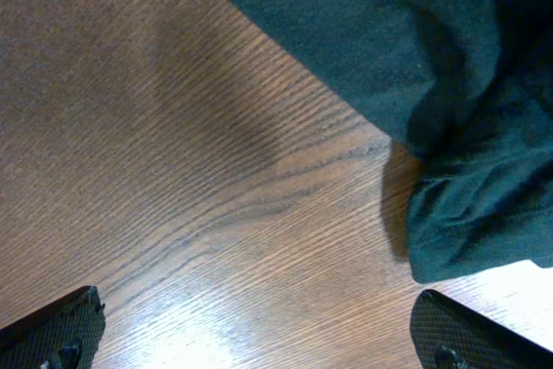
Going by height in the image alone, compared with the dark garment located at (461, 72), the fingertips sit lower.
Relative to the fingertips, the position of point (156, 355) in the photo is lower.
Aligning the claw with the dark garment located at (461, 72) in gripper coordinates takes 7 cm to the right and 6 cm up.
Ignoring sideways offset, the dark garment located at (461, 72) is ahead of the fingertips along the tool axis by 5 cm.
